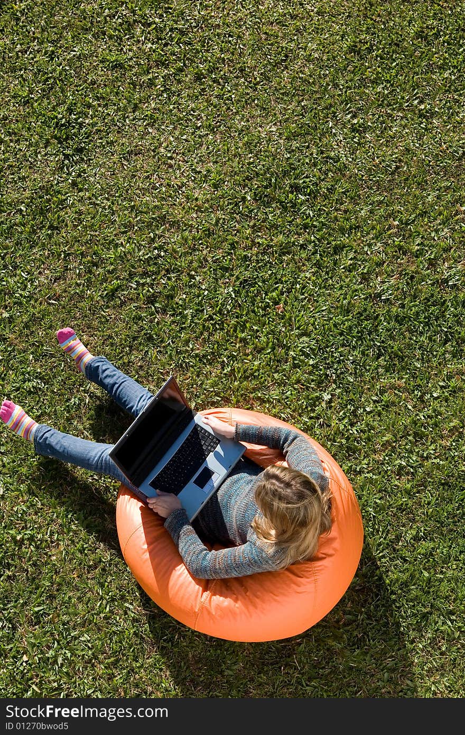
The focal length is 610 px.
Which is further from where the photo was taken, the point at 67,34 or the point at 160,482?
the point at 67,34

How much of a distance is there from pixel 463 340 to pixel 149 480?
2.65m

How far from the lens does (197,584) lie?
3537 millimetres

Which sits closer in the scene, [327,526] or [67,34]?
[327,526]

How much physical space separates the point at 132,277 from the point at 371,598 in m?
2.92

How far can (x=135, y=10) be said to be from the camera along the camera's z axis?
17.1 feet

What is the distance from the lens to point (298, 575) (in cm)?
342

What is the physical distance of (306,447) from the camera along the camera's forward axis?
3.58m

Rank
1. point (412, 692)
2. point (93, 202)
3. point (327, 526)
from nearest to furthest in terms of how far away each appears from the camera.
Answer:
point (327, 526)
point (412, 692)
point (93, 202)

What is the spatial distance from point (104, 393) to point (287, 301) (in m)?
1.56

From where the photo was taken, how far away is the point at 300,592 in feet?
11.2

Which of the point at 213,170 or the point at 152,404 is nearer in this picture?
the point at 152,404

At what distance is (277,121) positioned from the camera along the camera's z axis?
16.5ft

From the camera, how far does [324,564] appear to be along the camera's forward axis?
135 inches

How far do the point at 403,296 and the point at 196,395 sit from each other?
1.79 meters

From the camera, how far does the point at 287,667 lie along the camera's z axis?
4.08 metres

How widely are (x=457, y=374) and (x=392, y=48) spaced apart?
287 centimetres

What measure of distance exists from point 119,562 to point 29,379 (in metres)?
1.49

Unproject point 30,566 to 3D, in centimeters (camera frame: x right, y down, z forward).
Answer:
(-140, 138, 421)

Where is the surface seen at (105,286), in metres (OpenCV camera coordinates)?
(-0.98, -0.63, 4.69)

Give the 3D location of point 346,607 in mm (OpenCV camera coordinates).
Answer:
(783, 1651, 4176)

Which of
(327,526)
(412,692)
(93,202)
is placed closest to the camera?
(327,526)

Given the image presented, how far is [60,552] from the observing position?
4.25 meters
